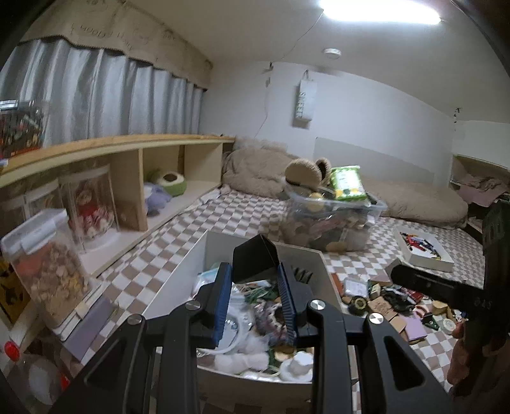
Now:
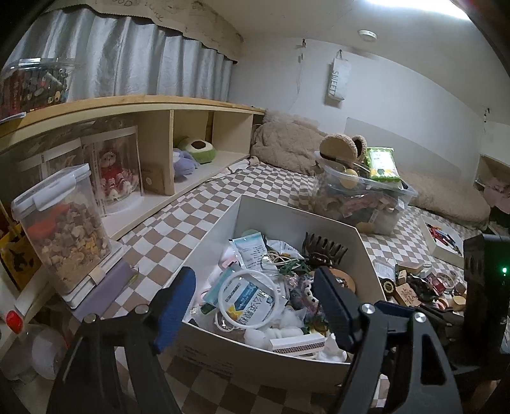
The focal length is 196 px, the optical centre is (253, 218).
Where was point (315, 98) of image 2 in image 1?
[283, 121]
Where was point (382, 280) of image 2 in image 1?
[352, 298]
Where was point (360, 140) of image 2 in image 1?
[324, 163]
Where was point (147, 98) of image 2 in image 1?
[116, 139]
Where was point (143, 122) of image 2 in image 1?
[115, 160]
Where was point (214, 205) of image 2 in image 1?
[185, 238]
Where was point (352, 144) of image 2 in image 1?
[315, 169]
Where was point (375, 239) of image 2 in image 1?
[347, 257]
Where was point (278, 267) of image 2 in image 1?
[245, 296]
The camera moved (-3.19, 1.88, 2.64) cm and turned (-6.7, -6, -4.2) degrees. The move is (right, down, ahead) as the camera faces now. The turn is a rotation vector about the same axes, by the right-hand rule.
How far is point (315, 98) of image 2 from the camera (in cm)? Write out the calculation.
Same point in image 1: (283, 121)
Lens distortion: too large to triangulate
Depth: about 113.4 cm
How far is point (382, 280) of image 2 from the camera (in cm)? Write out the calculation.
Same point in image 1: (352, 298)
Lens distortion: too large to triangulate
Depth: about 37.4 cm
